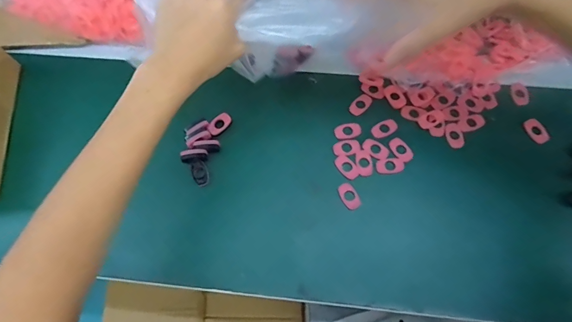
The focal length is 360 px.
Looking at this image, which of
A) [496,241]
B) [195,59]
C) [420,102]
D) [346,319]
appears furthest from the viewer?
[346,319]

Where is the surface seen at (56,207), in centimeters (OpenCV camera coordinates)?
(-15.9, 3.2, 25.2)

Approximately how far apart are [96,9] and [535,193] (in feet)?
2.03

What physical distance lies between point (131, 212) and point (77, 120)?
0.828 ft

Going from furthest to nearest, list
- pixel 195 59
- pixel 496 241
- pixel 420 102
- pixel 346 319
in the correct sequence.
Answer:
pixel 346 319, pixel 420 102, pixel 496 241, pixel 195 59

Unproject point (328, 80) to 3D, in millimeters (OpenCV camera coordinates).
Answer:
(58, -110, 494)

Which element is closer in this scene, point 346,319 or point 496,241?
point 496,241

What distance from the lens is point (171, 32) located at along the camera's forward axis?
0.30 metres

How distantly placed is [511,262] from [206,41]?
40.6 cm

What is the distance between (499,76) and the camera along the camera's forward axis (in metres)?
0.48

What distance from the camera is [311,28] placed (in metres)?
0.33

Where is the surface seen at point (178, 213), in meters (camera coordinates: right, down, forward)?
(-0.136, 0.067, 0.461)

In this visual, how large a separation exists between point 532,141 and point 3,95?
691 mm

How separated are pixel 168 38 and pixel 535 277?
1.485 feet

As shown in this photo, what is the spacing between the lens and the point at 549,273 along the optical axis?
40.3 centimetres

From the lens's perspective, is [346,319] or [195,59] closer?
[195,59]

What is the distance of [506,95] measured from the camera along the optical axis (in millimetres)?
474

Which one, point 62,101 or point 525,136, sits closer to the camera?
point 525,136

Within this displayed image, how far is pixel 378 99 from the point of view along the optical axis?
18.91 inches

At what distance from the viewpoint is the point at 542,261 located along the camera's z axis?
16.07 inches

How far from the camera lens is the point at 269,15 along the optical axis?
0.32 meters

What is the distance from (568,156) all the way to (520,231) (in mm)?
109

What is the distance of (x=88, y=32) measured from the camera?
51.6 centimetres
